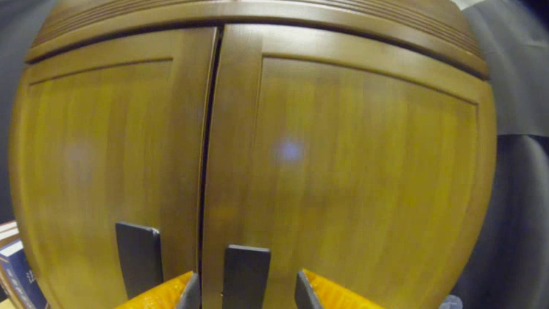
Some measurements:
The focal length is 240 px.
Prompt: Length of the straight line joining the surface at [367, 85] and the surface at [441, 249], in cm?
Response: Approximately 18.6 cm.

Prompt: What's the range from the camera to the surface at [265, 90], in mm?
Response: Approximately 168 mm.

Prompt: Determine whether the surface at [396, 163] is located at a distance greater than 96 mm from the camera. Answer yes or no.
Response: Yes.

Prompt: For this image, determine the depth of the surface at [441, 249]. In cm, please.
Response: Approximately 17.2 cm.

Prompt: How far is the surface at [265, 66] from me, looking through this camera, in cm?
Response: Approximately 16.8 cm.

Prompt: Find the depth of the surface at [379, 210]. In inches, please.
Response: Approximately 6.7 in.

